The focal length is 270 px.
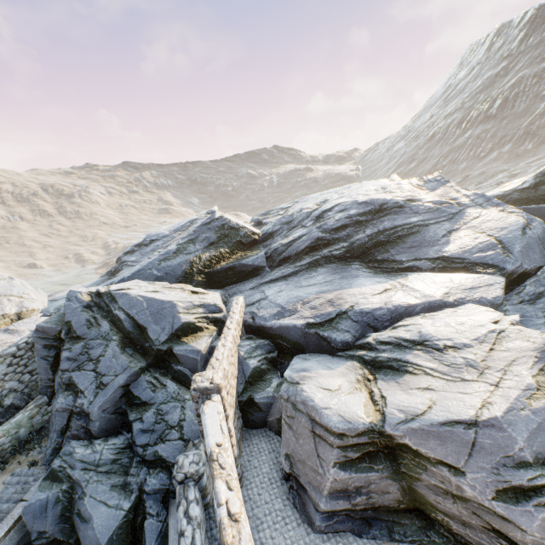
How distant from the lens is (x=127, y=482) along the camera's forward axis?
7.17 metres

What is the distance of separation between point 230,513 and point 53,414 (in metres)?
9.44

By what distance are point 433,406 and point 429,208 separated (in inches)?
478

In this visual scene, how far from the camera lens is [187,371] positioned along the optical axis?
8820 mm

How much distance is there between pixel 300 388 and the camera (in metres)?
7.52

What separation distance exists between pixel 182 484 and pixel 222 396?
7.54 feet

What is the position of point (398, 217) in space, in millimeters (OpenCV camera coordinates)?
(6680, -2921, 14492)

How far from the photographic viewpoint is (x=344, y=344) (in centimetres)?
895

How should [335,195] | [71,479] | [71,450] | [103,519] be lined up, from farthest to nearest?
[335,195], [71,450], [71,479], [103,519]

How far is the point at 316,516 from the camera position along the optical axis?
19.9 ft

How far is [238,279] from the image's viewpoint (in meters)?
14.9

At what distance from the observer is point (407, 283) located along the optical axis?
35.3 ft

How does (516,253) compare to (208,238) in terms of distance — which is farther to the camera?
(208,238)

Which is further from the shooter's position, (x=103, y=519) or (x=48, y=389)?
(x=48, y=389)

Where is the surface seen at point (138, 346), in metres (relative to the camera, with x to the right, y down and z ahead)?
(-4.58, 2.51, 9.30)

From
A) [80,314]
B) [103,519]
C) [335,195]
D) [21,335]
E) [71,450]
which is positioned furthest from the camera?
[335,195]

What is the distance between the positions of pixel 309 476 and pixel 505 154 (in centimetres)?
8235

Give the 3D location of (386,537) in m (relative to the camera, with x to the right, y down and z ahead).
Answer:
(2.39, 5.57, 5.72)

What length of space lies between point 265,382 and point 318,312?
307 centimetres

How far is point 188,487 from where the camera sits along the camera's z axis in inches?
249

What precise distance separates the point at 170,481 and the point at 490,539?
6.86m

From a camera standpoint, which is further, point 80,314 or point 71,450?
point 80,314

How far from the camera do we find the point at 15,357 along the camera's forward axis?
10422 millimetres
